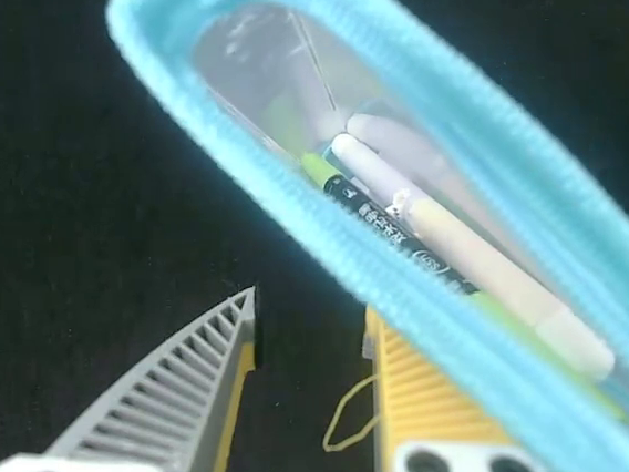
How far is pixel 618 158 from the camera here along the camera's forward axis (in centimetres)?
29.8

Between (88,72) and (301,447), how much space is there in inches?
9.67

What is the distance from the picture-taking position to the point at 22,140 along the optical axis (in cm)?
28.9

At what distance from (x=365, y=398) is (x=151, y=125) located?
194mm

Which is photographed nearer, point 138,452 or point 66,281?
point 138,452

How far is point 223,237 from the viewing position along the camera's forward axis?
0.276 metres

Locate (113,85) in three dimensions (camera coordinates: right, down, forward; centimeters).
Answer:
(-12.0, -9.0, 30.1)

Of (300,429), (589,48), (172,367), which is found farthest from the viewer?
(589,48)

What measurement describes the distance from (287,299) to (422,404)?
181mm

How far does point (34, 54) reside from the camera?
0.305 m

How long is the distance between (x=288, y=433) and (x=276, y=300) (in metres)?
0.066

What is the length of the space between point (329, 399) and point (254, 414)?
3.8 cm

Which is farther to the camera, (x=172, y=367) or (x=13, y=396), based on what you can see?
(x=13, y=396)

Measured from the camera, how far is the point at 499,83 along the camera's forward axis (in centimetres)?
30.9

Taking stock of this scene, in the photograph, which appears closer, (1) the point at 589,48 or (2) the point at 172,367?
(2) the point at 172,367

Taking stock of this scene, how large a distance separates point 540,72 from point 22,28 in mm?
321

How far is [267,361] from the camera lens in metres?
0.259

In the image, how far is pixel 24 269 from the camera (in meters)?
0.268

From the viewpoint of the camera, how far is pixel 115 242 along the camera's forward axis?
0.899ft

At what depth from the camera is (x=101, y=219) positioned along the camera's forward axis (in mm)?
277

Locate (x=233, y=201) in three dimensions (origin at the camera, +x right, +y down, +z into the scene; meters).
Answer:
(-0.046, -0.020, 0.282)

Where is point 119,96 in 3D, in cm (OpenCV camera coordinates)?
(-11.6, -8.2, 29.9)

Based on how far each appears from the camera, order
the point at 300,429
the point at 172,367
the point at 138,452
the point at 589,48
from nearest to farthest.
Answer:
1. the point at 138,452
2. the point at 172,367
3. the point at 300,429
4. the point at 589,48
